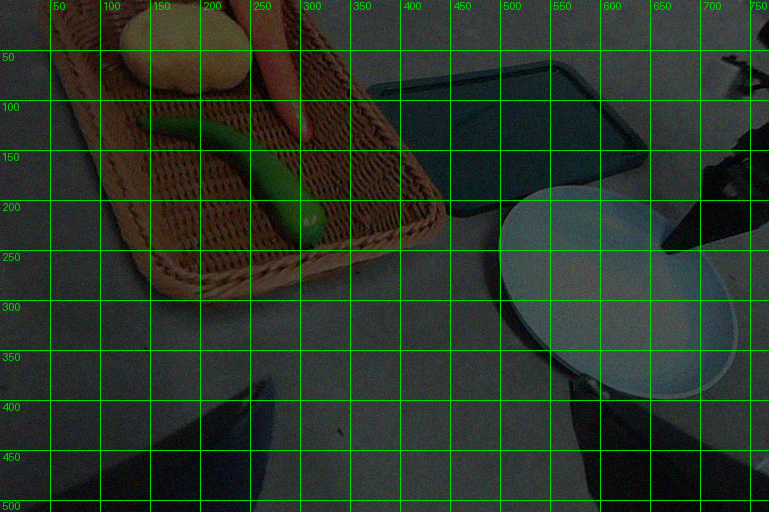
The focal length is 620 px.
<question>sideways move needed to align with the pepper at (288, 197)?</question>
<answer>left by 9.0 cm</answer>
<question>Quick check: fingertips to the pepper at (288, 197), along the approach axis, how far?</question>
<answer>28.4 cm</answer>
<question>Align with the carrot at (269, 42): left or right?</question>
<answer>left</answer>
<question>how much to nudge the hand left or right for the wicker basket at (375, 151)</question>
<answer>left by 3.7 cm</answer>
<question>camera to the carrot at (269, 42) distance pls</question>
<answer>48.0 cm</answer>
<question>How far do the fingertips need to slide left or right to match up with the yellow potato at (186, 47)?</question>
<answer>left by 17.1 cm</answer>
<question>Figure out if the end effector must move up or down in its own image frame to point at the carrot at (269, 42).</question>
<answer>up</answer>
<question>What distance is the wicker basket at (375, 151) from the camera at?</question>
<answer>45.3 cm</answer>
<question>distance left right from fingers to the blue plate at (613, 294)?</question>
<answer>right by 15.2 cm</answer>
